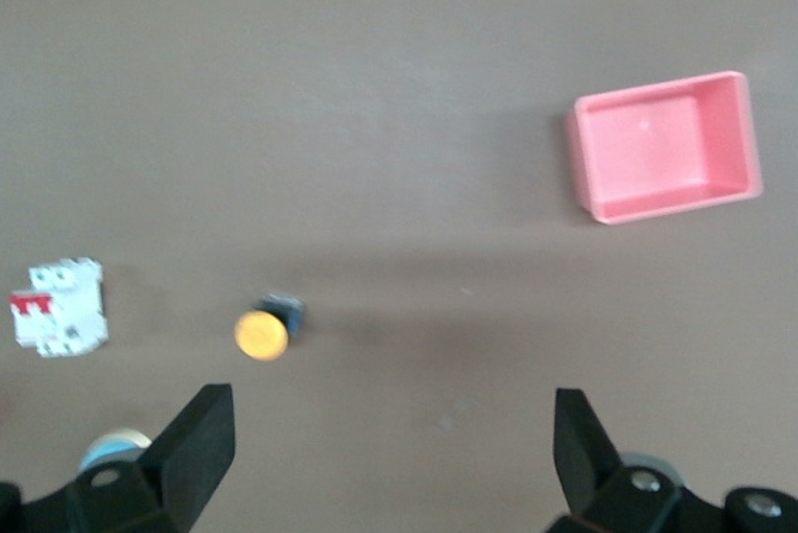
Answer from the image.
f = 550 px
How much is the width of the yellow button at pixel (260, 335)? 4.5 centimeters
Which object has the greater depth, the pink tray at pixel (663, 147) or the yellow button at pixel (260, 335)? the pink tray
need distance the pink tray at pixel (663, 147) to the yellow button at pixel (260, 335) 41.1 centimeters
